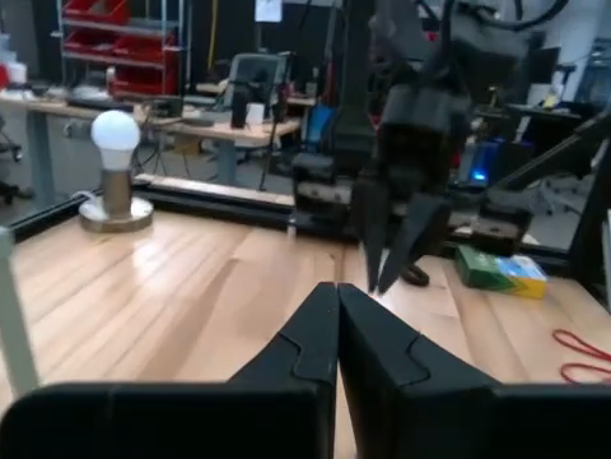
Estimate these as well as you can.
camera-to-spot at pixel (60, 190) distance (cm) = 292
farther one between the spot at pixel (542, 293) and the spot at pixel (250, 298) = spot at pixel (542, 293)
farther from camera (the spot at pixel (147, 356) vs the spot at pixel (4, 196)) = spot at pixel (4, 196)
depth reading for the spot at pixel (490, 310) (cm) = 48
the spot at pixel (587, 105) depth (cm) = 343
